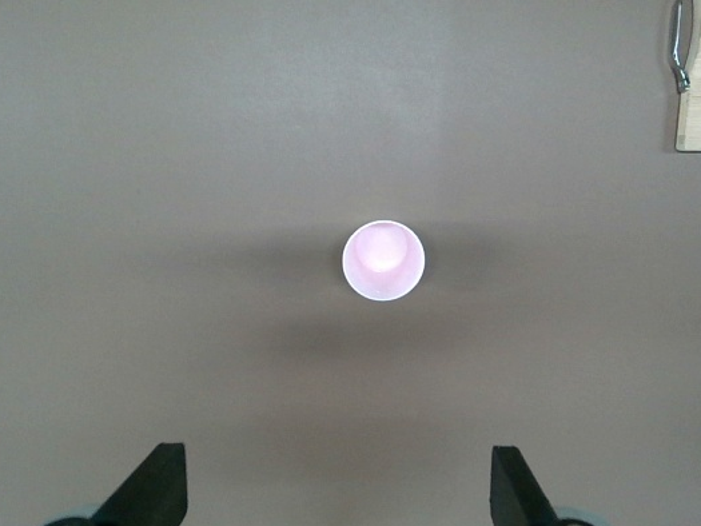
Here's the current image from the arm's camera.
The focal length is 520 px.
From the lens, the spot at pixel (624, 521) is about 62.2 cm away.
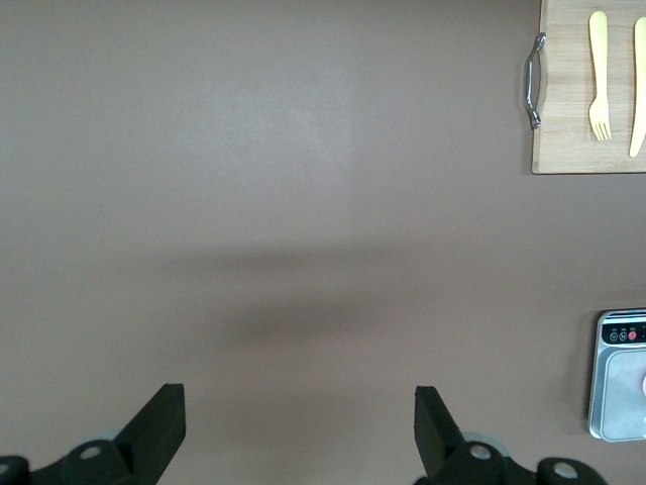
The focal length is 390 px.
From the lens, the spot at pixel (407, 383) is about 56.3 cm away.
